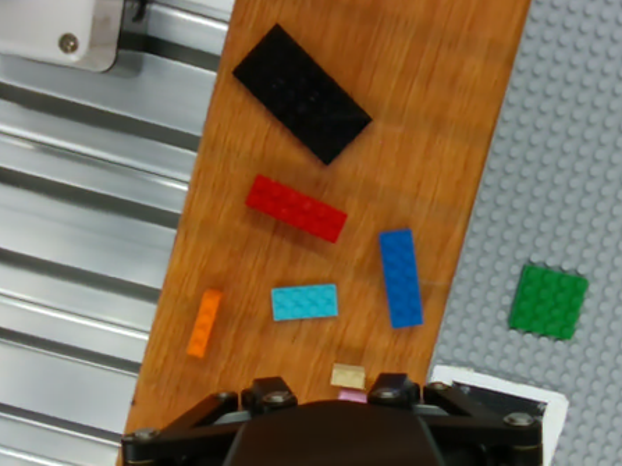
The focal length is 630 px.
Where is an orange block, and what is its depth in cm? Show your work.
Location: (205, 323)
Edges: (194, 357), (214, 290)
Apparent size = sqrt((214 - 194)**2 + (357 - 290)**2) = 70 px
Physical size ~ 3.5 cm
Depth = focal length * physical size / apparent size = 630 * 3.5 / 70 = 31.5 cm
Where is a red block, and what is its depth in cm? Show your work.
Location: (297, 209)
Edges: (250, 188), (341, 230)
Apparent size = sqrt((341 - 250)**2 + (230 - 188)**2) = 100 px
Physical size ~ 4.8 cm
Depth = focal length * physical size / apparent size = 630 * 4.8 / 100 = 30.2 cm
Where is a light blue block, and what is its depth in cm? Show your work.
Location: (305, 301)
Edges: (271, 304), (336, 299)
Apparent size = sqrt((336 - 271)**2 + (304 - 299)**2) = 65 px
Physical size ~ 3.3 cm
Depth = focal length * physical size / apparent size = 630 * 3.3 / 65 = 32.0 cm
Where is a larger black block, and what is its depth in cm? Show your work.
Location: (301, 93)
Edges: (254, 48), (348, 142)
Apparent size = sqrt((348 - 254)**2 + (142 - 48)**2) = 133 px
Physical size ~ 6.2 cm
Depth = focal length * physical size / apparent size = 630 * 6.2 / 133 = 29.4 cm
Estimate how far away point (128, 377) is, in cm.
32.2
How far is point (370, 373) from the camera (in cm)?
32.1
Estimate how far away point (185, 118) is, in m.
0.305
